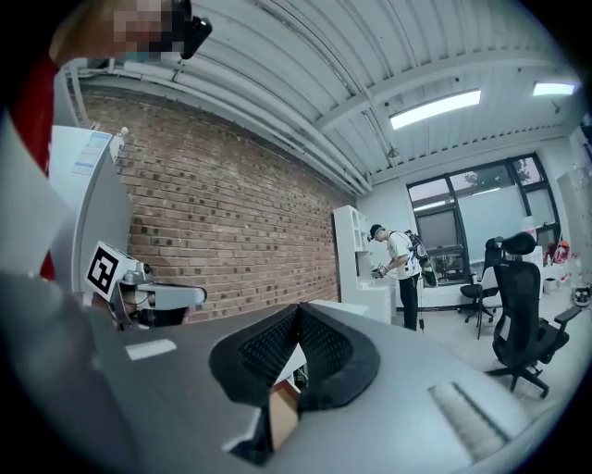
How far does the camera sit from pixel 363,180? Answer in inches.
Approx. 90.1 inches.
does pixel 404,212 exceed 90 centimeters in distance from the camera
Yes.
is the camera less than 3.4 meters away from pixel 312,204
Yes.
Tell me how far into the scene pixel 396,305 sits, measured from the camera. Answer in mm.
Approx. 2189 millimeters.
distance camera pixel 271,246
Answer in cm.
Approx. 121.0 centimeters.
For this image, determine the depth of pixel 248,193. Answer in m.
Approx. 1.124 meters.
